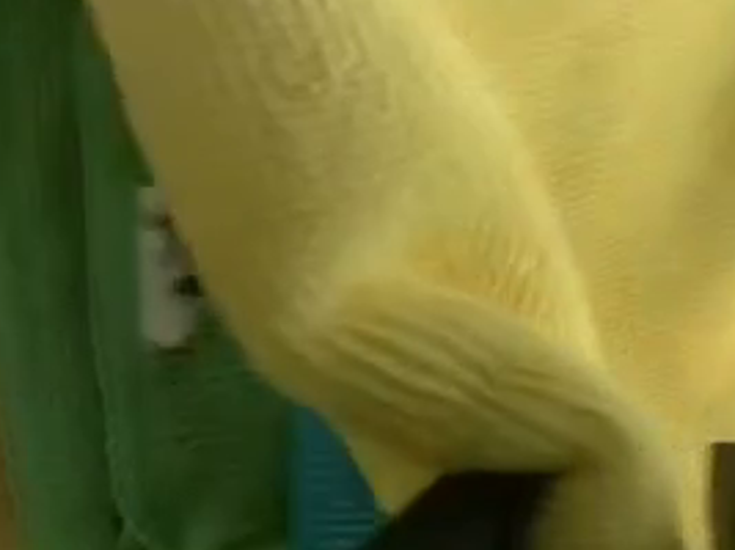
1. Distance from camera to the yellow towel located at [579, 163]: does it exceed 20 centimetres?
No.
2. Which sits closer to the camera, pixel [254, 427] or pixel [714, 56], in this frame?
Pixel [254, 427].
3. How much further from the camera does pixel [662, 259] appear to be than pixel [367, 334]? A rough figure will do. Say it as you would aloud.
Six centimetres.
4. Could you estimate how far pixel [411, 15] is from the camera? A rough figure will do. Say it as you would aloud.
Ten centimetres.
5. What distance is pixel [59, 218] from the camera at? A rough figure will do. Say it as you would aloud.
Eleven centimetres.
6. Give the 3D distance separating pixel [254, 427] and pixel [662, 259]. A rough figure will do. Say it as you would aloud.
Eight centimetres.
